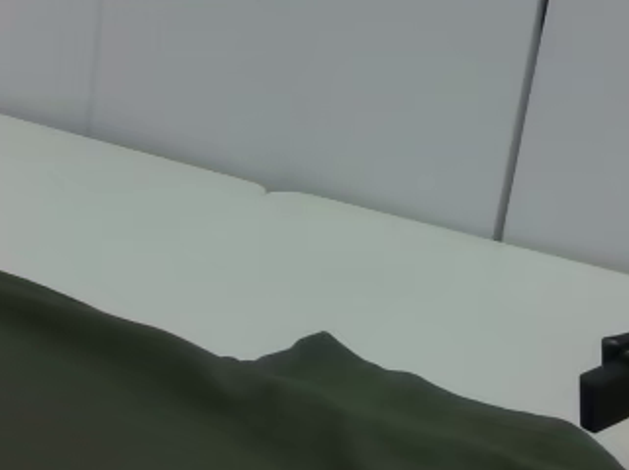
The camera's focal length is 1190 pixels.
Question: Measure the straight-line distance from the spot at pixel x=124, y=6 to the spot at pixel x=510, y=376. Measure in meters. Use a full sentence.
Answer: Measured in 3D, the distance from the spot at pixel x=124, y=6 to the spot at pixel x=510, y=376 is 0.499 meters.

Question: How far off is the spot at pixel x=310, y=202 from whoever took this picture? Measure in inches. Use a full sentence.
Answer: Along the camera's viewing axis, the spot at pixel x=310, y=202 is 35.1 inches out.

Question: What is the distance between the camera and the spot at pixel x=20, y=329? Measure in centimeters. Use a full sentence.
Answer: The z-distance from the camera to the spot at pixel x=20, y=329 is 55.4 centimeters.

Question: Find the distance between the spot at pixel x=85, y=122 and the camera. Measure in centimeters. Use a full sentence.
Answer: The spot at pixel x=85, y=122 sits 99.2 centimeters from the camera.

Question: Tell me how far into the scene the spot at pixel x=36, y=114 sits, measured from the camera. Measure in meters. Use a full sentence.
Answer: The z-distance from the camera to the spot at pixel x=36, y=114 is 1.010 meters.

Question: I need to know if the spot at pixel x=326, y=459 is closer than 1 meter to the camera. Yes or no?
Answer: Yes.

